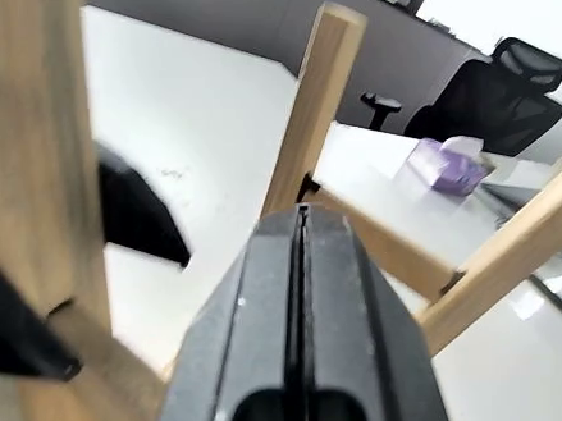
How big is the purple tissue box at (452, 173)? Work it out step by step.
True span: about 14.2 cm
Endpoints: (411, 153), (477, 185)
Apparent span = sqrt((477 - 411)^2 + (185 - 153)^2) = 73 px
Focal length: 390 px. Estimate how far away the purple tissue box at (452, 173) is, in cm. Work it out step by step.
Distance = focal length * true span / apparent span = 390 * 14.2 / 73 = 75.9 cm
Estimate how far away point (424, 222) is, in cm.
61.4
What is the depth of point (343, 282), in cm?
7.0
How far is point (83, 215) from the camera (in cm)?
10.4
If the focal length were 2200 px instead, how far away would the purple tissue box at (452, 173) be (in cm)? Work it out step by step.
Distance = focal length * true span / apparent span = 2200 * 14.2 / 73 = 427.9 cm
